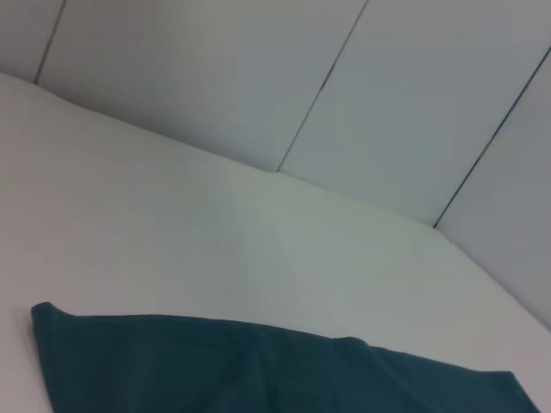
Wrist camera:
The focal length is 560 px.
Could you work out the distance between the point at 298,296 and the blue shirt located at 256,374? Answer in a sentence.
It's about 16.5 cm.
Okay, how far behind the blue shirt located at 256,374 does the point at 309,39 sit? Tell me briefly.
About 42.6 cm.
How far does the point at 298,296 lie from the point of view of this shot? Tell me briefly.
Around 59.4 cm.
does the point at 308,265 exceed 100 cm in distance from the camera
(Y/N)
N
